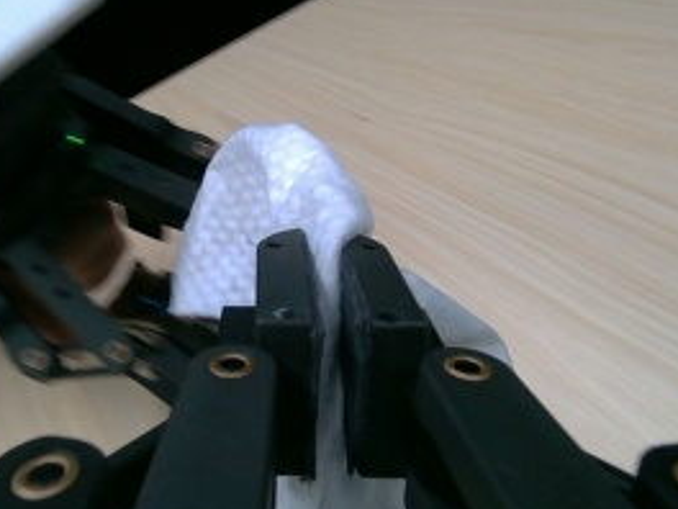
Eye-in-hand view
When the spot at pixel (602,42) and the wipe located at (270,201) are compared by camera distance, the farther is the spot at pixel (602,42).
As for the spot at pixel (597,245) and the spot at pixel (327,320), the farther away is the spot at pixel (597,245).
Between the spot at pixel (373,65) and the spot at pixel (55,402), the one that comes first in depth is the spot at pixel (55,402).
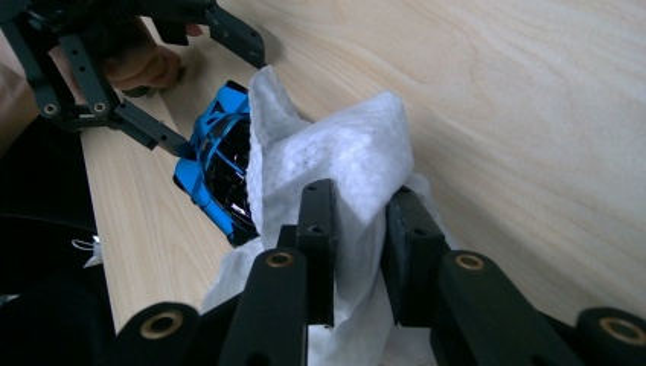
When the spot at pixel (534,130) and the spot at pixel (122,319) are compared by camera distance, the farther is the spot at pixel (122,319).
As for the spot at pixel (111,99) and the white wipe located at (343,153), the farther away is the spot at pixel (111,99).
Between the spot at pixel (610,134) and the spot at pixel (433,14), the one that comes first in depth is the spot at pixel (610,134).
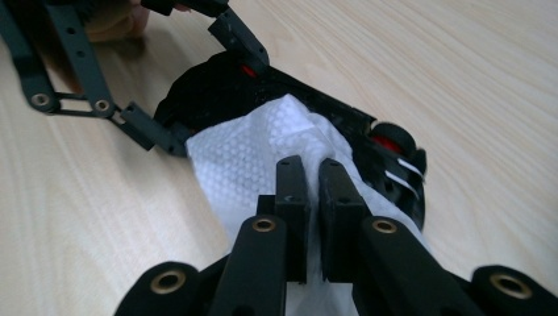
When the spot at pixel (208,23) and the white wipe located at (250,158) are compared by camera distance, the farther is the spot at pixel (208,23).
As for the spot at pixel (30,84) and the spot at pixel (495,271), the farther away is the spot at pixel (30,84).
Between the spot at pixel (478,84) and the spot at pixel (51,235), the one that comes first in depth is the spot at pixel (51,235).
